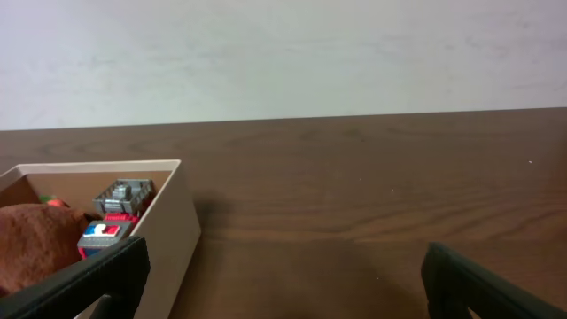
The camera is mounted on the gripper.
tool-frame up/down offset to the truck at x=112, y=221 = down by 9 cm
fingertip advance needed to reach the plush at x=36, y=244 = 11 cm
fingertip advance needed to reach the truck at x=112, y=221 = 14 cm
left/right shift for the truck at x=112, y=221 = left by 15 cm
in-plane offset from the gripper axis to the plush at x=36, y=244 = left by 20 cm, then down by 9 cm
